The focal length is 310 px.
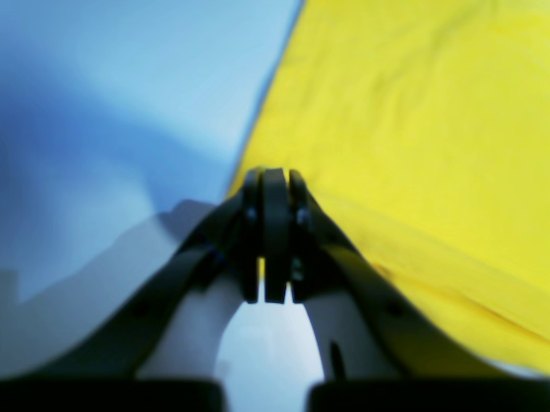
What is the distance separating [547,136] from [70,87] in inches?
13.68

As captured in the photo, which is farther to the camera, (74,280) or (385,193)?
(385,193)

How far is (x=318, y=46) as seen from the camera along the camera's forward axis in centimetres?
20.8

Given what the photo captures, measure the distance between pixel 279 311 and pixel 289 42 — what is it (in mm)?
170

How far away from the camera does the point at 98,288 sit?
162 mm

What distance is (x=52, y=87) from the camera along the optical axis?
164 millimetres

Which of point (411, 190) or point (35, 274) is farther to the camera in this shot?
point (411, 190)

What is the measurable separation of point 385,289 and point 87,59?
7.49 inches

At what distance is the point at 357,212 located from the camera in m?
0.212

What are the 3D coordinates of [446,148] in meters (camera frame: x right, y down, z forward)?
(0.127, -0.043, 0.234)

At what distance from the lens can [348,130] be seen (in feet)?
0.693

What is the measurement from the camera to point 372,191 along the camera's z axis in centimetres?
21.7

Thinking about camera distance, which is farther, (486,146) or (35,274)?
(486,146)

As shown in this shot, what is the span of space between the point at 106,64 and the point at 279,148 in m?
0.108

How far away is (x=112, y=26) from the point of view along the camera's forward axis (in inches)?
6.87

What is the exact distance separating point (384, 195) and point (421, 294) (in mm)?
75

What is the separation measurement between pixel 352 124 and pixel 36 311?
21.3 centimetres

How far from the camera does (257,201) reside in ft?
0.329

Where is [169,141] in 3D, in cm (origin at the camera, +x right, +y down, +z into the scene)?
(-6.0, -3.7, 17.6)

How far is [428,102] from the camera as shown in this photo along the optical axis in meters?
0.232

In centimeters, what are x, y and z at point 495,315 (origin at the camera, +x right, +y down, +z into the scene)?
(16.5, 8.2, 23.3)
